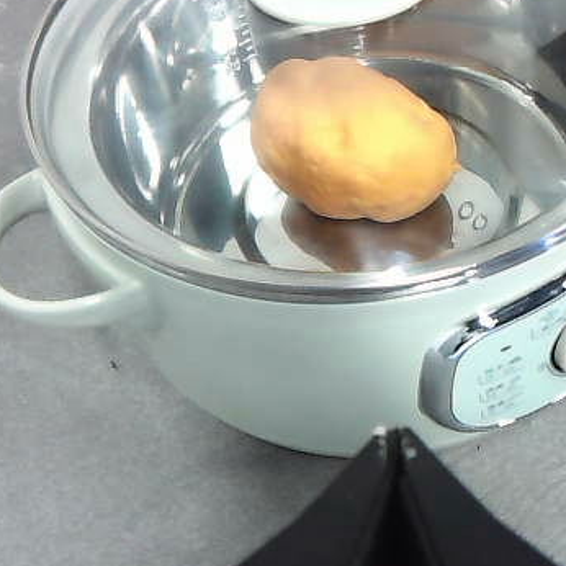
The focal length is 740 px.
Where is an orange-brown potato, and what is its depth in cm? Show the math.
Position in the image: (344, 138)
Endpoints: (258, 96), (441, 191)
Apparent span = √((441 − 258)² + (191 − 96)²) = 206 px
True span ≈ 9.0 cm
Distance = focal length × true span / apparent span = 740 × 9.0 / 206 = 32.3 cm
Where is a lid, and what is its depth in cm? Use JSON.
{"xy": [552, 41], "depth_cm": 31.7}
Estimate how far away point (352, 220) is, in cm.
35.5
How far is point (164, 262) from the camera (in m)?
0.221
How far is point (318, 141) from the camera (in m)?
0.309
